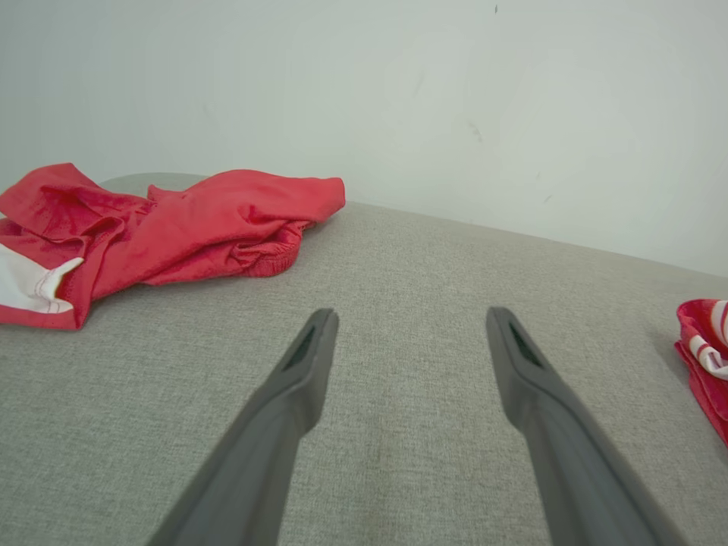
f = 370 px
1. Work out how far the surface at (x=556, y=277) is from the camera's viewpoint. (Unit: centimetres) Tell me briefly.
The distance from the camera to the surface at (x=556, y=277) is 34.7cm.
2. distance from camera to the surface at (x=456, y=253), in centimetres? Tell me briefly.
Relative to the camera, the surface at (x=456, y=253) sits at a depth of 35.8cm.
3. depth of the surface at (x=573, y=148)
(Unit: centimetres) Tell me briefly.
The distance between the lens and the surface at (x=573, y=148) is 58.6cm.
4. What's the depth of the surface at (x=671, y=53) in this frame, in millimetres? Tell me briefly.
The estimated depth of the surface at (x=671, y=53) from the camera is 493mm.
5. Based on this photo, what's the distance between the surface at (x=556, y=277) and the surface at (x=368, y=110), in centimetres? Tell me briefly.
The segment joining the surface at (x=556, y=277) and the surface at (x=368, y=110) has a length of 39.8cm.
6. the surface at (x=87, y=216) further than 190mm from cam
Yes.
